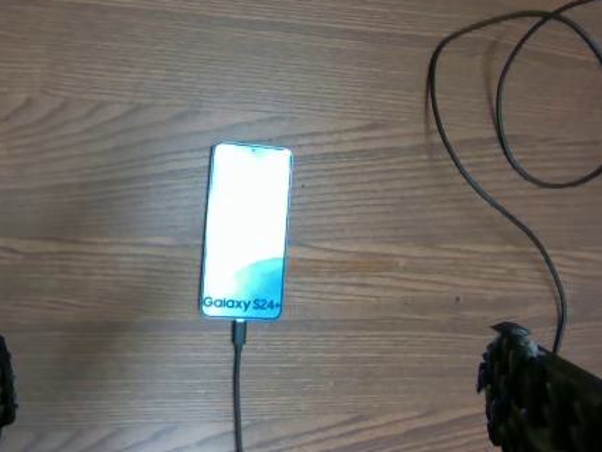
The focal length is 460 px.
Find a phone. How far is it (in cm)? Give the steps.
Pixel: (244, 244)
Endpoints: (240, 317), (252, 145)
Size in pixels = √((252 - 240)² + (317 - 145)²) = 172 px
Actual size ≈ 15.6 cm
Distance from the camera = focal length × actual size / size in pixels = 460 × 15.6 / 172 = 41.7 cm
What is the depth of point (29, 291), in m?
0.39
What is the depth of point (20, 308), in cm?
38.5
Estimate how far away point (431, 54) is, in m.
0.48
